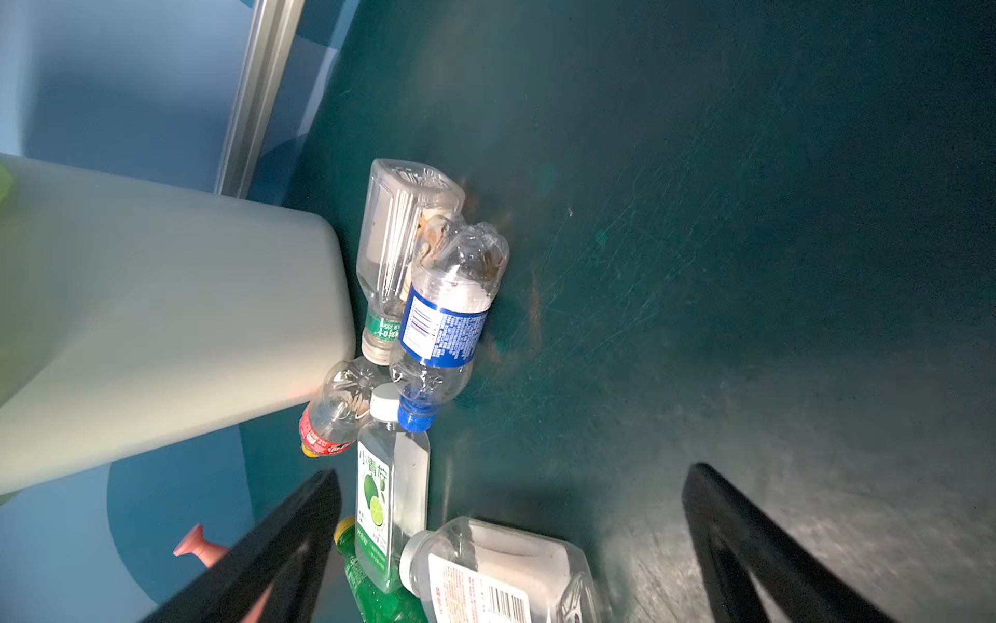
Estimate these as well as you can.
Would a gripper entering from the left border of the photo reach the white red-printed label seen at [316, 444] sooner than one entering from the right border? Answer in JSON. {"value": "yes"}
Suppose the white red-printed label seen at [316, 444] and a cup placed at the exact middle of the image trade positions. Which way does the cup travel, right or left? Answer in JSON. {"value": "left"}
